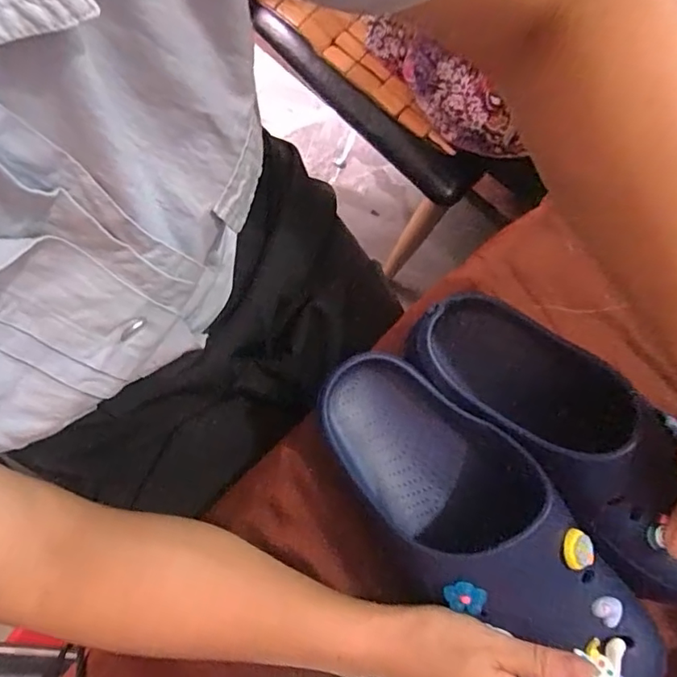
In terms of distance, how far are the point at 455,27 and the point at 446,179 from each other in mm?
436

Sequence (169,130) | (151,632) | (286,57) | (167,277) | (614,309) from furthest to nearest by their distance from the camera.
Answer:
(286,57) → (614,309) → (151,632) → (167,277) → (169,130)

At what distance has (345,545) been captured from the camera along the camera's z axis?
1.237ft

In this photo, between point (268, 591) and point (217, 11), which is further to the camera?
point (268, 591)

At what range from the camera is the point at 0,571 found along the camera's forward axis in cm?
29.0

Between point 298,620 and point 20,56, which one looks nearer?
point 20,56

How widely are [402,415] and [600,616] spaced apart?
175mm

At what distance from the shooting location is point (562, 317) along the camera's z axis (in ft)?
1.47

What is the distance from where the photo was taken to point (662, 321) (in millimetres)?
300

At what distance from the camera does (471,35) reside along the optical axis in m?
0.29

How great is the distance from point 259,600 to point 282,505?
3.16 inches

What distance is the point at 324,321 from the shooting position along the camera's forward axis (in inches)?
18.61

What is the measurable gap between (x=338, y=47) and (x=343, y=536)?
60.9 centimetres

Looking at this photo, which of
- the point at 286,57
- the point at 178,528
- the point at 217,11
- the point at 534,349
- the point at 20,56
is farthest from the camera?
the point at 286,57

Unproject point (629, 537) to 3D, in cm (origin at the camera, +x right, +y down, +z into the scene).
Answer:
(19.3, 13.5, 36.3)

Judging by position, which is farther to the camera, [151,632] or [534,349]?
[534,349]

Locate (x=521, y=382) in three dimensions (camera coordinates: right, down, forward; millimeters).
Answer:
(132, 34, 398)

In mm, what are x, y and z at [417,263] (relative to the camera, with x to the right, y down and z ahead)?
(156, -151, 1104)

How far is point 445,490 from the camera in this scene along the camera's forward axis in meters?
0.39

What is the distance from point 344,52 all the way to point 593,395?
54.4 cm

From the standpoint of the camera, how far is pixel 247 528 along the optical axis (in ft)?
1.26

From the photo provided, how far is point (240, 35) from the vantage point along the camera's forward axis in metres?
0.22

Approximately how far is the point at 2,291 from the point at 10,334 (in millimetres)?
24
